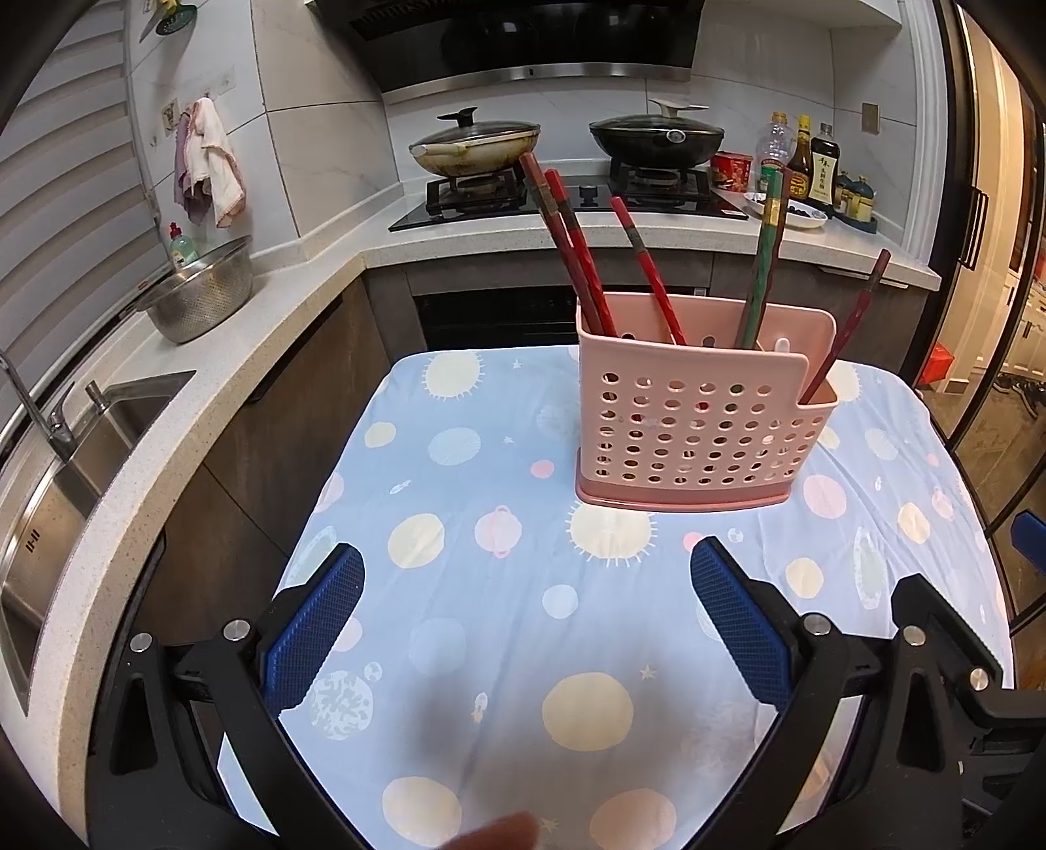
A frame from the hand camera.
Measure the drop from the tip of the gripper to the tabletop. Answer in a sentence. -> The drop is 14.2 cm.
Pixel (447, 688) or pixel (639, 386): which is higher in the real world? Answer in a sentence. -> Pixel (639, 386) is higher.
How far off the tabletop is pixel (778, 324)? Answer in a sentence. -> It's 12.7 cm up.
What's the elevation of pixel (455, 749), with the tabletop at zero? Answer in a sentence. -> Its height is 0.0 cm.
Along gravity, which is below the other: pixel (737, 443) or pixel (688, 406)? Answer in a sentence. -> Pixel (737, 443) is lower.
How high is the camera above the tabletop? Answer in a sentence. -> It's 25.8 cm up.
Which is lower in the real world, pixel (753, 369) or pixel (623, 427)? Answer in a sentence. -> It's pixel (623, 427).
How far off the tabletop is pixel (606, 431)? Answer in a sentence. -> Its height is 7.1 cm.
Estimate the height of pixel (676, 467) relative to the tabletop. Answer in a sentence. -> Its height is 4.5 cm.
